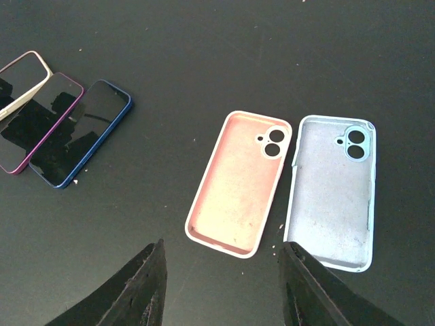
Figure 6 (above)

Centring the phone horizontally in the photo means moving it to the right.
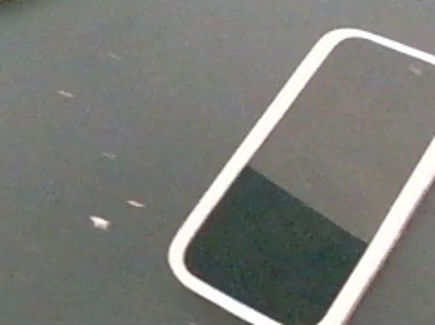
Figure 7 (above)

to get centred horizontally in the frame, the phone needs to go left.
